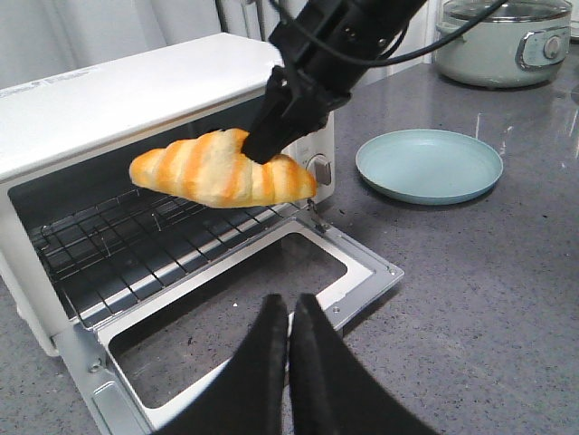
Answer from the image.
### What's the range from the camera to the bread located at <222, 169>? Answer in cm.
36.6 centimetres

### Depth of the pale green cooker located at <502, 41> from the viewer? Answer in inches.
32.5 inches

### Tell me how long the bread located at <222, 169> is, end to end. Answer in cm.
15.3 centimetres

